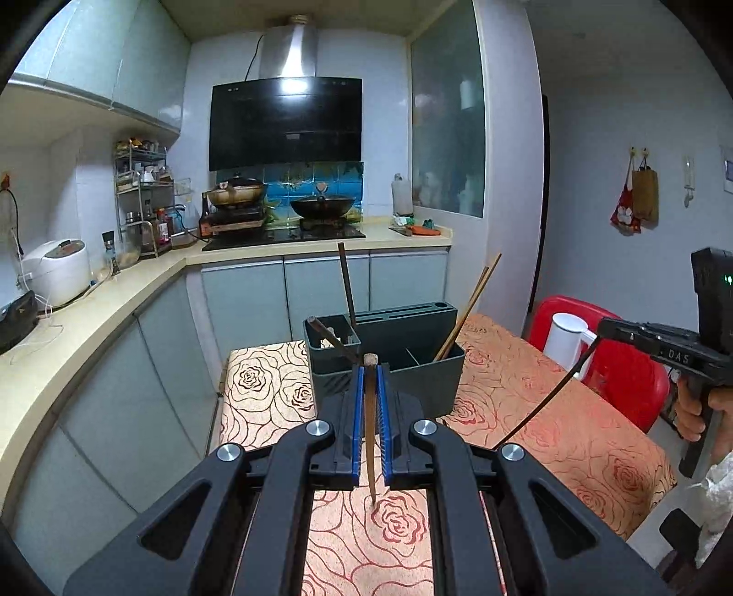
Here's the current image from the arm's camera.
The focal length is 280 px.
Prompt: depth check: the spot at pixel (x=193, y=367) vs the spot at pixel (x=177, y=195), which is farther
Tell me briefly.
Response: Farther: the spot at pixel (x=177, y=195)

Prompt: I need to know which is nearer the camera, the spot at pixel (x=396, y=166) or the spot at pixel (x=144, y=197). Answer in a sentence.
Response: The spot at pixel (x=144, y=197) is closer.

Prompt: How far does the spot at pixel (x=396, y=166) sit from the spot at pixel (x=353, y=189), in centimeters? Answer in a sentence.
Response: My estimate is 30.8 cm.

